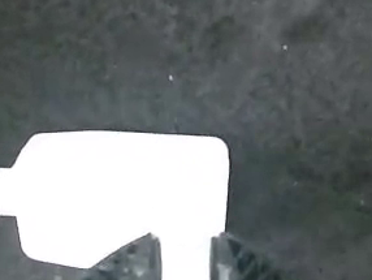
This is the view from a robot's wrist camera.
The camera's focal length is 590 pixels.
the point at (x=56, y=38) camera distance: 133 mm
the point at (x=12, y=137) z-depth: 146 mm
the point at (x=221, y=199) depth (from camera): 131 mm
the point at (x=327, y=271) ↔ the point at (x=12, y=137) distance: 87 mm
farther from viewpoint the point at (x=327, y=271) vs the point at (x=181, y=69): the point at (x=327, y=271)
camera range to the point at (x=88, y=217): 133 mm
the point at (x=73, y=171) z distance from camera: 133 mm
